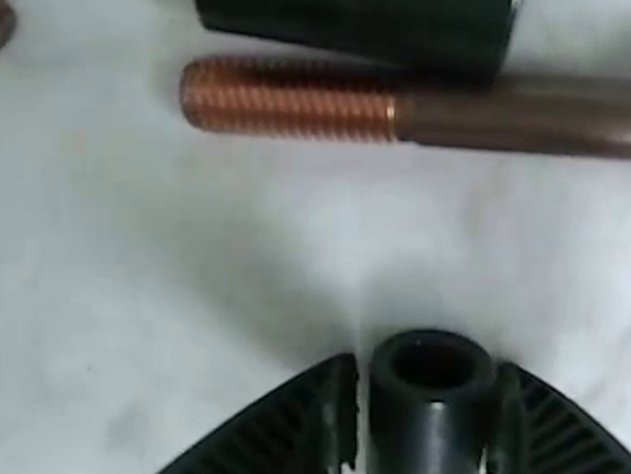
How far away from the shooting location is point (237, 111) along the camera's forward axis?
4.31 inches

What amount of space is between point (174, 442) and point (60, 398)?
0.070 feet

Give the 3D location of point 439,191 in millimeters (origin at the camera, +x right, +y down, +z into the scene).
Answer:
(19, -7, 116)

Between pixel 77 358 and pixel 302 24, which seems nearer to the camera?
pixel 302 24

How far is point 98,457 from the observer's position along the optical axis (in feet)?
0.49

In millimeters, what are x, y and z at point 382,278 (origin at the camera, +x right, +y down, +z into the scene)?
(11, 7, 124)

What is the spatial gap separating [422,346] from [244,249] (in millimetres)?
33

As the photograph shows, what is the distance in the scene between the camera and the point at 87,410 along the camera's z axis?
143mm

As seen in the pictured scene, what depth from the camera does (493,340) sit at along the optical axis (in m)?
0.12

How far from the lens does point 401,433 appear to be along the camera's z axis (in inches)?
4.44

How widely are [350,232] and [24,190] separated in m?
0.05

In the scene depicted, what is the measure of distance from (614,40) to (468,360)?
2.07 inches

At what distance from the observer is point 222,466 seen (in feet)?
0.34

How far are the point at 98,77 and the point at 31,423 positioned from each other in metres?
0.07

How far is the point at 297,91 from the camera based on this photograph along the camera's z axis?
0.351 ft

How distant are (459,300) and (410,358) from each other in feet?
0.04

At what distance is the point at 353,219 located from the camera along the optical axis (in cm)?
12.0

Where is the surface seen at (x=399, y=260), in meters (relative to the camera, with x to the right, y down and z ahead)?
(0.013, 0.004, 0.122)

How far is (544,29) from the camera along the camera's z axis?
105 mm
